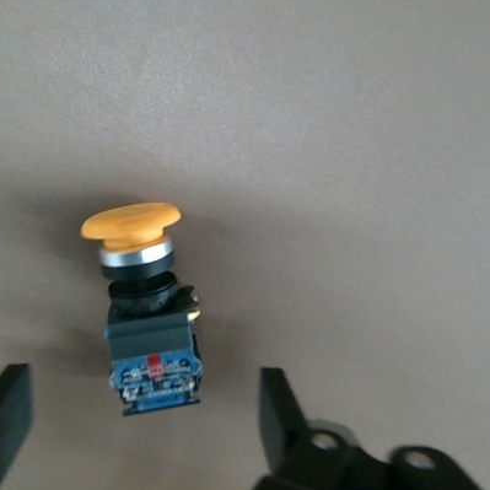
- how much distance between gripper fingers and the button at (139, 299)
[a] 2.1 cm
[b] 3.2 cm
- [b]
